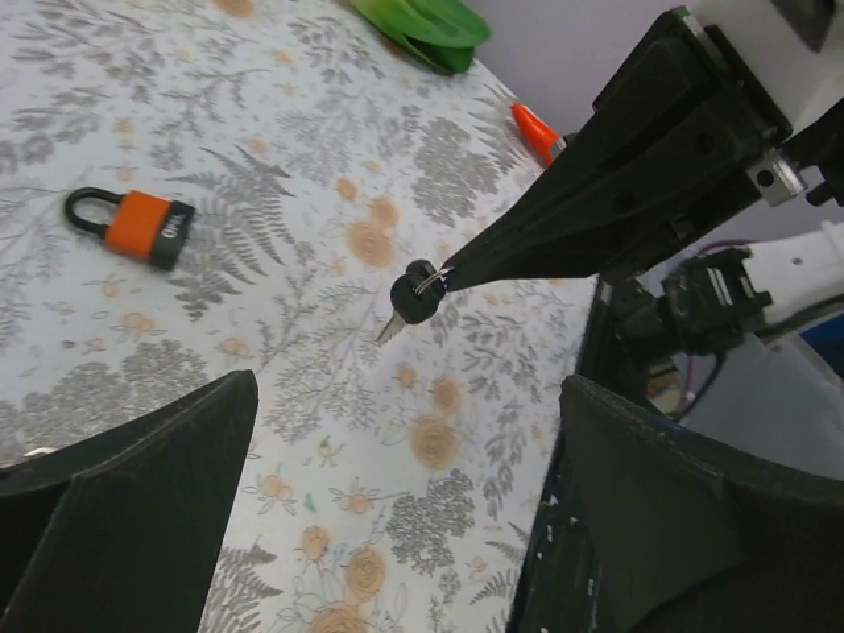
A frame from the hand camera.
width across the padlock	4.0 centimetres.
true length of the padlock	7.4 centimetres.
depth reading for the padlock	32.1 centimetres.
